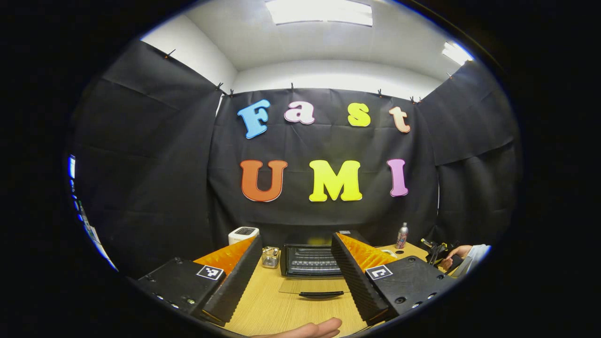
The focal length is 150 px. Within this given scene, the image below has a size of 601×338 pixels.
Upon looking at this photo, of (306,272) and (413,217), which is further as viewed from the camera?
(413,217)

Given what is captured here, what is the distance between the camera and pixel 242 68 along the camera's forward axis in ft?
5.229

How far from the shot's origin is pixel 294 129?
0.988 m

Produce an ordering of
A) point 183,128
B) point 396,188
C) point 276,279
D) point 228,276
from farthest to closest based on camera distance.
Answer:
point 396,188, point 183,128, point 276,279, point 228,276

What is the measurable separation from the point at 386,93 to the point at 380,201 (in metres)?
1.082

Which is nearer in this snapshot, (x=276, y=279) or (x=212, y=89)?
(x=276, y=279)

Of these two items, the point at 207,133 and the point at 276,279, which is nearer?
the point at 276,279

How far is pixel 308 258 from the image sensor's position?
58.4 centimetres

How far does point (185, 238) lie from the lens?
0.623 m

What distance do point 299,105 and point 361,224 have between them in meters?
1.024

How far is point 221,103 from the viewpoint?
38.87 inches

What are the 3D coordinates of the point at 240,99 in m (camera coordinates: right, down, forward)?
(-0.472, -0.663, 1.026)

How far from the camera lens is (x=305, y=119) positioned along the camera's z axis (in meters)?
0.989

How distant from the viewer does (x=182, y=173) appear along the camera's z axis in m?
0.690

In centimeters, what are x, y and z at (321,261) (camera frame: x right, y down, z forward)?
(10.1, 45.6, 55.2)

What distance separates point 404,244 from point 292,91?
143.5 centimetres

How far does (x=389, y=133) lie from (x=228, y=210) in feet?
4.140

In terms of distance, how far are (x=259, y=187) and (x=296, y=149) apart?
36.2 cm

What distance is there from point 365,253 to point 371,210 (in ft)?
2.829

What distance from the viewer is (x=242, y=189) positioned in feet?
2.985

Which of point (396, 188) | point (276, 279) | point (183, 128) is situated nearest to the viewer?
point (276, 279)

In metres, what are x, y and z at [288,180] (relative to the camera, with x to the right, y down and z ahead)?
(-0.060, 0.062, 0.922)

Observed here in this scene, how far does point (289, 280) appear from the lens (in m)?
0.451
